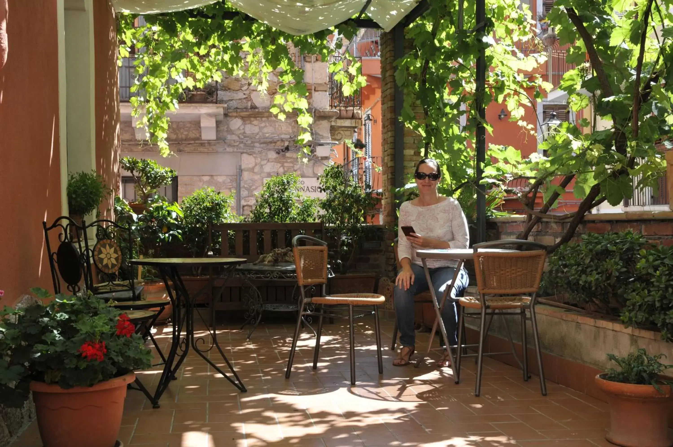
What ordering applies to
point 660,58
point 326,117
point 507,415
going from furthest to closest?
point 326,117 > point 660,58 > point 507,415

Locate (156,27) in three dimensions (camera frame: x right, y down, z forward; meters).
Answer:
(-2.26, -2.47, 9.16)

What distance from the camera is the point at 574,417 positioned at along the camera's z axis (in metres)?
3.77

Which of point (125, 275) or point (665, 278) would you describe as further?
point (125, 275)

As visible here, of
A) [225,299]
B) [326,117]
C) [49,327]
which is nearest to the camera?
[49,327]

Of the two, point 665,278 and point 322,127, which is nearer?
point 665,278

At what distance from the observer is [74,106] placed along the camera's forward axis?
606cm

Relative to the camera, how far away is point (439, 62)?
6527 millimetres

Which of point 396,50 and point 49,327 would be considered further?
point 396,50

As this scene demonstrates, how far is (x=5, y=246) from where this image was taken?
11.3 feet

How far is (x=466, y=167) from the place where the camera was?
6.43 meters

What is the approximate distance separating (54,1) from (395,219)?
4478 mm

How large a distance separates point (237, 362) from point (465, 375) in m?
1.65

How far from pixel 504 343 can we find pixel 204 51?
4.89m

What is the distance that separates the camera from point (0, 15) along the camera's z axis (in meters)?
3.47

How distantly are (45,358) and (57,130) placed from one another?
86.3 inches

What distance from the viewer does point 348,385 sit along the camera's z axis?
180 inches

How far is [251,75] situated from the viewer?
946 centimetres

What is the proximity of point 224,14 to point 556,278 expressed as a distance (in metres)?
4.77

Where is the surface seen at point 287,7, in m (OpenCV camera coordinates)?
(-0.44, -1.94, 6.57)

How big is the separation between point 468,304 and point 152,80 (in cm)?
591

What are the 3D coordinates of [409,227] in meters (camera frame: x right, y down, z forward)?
(0.49, 0.03, 4.89)

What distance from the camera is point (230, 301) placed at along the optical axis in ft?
24.4
